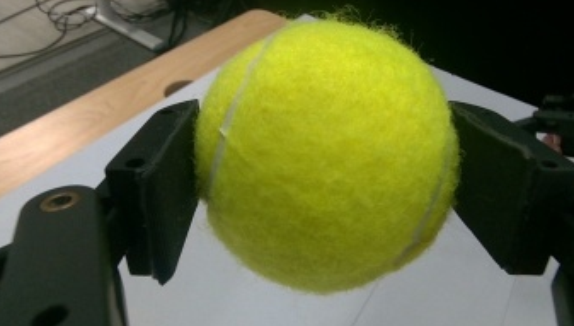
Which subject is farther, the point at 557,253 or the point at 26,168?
the point at 26,168

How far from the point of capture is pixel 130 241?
0.08 m

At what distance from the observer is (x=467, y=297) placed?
0.947ft

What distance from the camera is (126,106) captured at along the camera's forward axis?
0.45 meters

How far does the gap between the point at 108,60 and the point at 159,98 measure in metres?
1.42

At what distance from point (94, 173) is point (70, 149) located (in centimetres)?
7.9

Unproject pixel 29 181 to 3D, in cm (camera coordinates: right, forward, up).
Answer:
(-22.6, 33.1, -1.6)

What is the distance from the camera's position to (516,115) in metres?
0.46

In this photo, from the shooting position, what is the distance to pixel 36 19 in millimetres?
1884

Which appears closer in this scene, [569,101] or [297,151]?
[297,151]

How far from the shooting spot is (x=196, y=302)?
270 millimetres

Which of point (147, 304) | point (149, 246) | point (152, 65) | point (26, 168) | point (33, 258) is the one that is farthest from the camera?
point (152, 65)

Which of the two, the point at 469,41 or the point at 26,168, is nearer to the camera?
the point at 26,168

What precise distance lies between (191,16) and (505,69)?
159.8cm

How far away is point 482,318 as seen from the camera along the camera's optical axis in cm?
27.8

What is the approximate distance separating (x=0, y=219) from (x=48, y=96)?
140.0cm

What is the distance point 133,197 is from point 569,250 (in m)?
0.09

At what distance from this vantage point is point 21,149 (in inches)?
15.36

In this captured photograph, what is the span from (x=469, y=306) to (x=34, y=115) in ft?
5.16

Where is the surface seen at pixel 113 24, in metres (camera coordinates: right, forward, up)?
(-0.853, 1.827, 0.679)

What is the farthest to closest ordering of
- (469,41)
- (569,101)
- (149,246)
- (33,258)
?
(469,41) > (569,101) > (149,246) > (33,258)

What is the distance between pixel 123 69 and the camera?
5.340 feet

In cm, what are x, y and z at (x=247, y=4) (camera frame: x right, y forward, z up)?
(-15.9, 151.0, 65.0)
